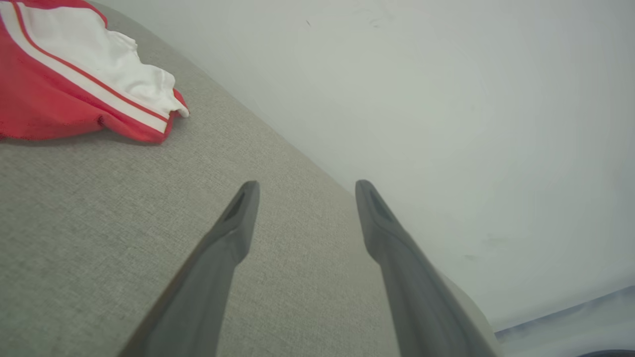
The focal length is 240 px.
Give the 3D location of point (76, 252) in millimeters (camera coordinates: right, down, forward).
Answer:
(-158, 54, 152)

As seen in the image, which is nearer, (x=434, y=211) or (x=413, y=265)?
(x=413, y=265)

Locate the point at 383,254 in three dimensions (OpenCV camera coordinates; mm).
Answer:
(21, 26, 76)

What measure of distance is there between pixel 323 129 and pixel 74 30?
49.3cm

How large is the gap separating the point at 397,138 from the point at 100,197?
0.59 m

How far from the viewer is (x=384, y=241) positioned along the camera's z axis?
0.08 m

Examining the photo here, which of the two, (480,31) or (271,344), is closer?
(271,344)

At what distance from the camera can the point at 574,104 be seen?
1.745 ft

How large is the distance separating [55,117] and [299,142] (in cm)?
51.7

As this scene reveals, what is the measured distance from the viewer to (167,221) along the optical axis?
202mm

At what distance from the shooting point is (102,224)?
0.561 ft

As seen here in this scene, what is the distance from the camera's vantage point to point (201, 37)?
0.56 m

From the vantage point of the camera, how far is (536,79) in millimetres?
519

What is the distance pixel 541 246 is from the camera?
2.446ft

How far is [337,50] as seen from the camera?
1.768 ft

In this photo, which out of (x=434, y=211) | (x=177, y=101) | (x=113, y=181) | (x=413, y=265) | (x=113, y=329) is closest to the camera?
(x=413, y=265)

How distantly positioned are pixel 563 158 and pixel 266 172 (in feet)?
2.49

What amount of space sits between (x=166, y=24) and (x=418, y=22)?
571mm

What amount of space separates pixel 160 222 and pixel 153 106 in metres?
0.11

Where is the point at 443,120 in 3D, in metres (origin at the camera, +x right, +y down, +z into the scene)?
(0.313, -0.125, 0.587)

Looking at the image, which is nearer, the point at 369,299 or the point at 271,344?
the point at 271,344

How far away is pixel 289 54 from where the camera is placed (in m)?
0.56

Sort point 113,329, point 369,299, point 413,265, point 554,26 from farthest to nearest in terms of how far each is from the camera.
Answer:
point 554,26 → point 369,299 → point 113,329 → point 413,265
